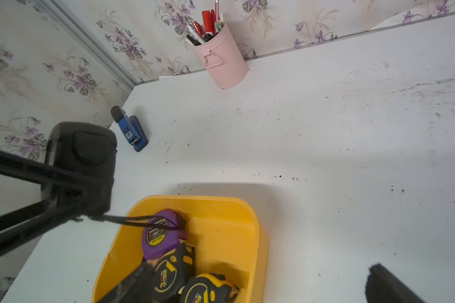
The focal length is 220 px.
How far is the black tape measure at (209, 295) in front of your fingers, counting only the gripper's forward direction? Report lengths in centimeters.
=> 10.3 cm
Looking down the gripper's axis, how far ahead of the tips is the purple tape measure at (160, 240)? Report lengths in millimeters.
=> 185 mm
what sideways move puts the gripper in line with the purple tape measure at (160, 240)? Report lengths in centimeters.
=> left by 15.3 cm
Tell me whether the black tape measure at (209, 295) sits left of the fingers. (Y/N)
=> Y
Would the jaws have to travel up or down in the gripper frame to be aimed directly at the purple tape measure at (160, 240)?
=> down
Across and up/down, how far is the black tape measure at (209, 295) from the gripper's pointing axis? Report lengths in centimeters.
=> left by 5.8 cm, down by 17.8 cm
